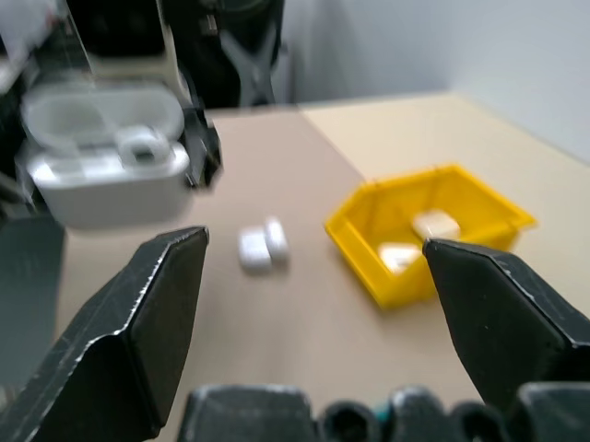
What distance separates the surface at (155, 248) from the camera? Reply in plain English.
75 mm.
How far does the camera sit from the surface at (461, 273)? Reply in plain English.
Depth: 83 mm.
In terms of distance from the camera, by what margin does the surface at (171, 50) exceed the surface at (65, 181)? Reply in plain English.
52 mm, approximately.
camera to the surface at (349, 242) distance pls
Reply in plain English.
I'd estimate 369 mm.
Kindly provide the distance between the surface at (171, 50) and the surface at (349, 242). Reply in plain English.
My estimate is 252 mm.
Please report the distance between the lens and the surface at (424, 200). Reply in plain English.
It's about 421 mm away.
